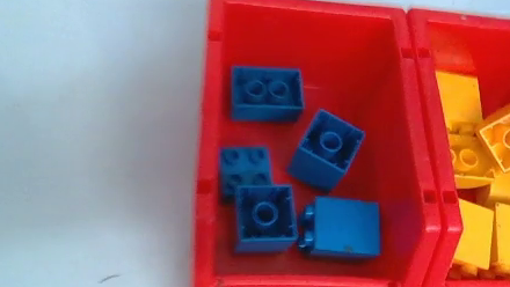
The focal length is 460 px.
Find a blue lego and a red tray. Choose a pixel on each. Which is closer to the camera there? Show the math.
Blue lego: pixel (341, 226), depth ~ 26.2 cm
Red tray: pixel (354, 52), depth ~ 29.9 cm
Depths: 26.2 < 29.9
Closer to the camera: blue lego
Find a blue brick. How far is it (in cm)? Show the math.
Position in the image: (327, 148)
Edges: (310, 184), (341, 121)
Apparent size = sqrt((341 - 310)**2 + (184 - 121)**2) = 70 px
Real size ~ 4.5 cm
Depth = focal length * real size / apparent size = 460 * 4.5 / 70 = 29.6 cm
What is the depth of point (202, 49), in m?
0.337
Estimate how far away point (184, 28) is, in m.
0.342
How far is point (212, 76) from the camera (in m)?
0.239
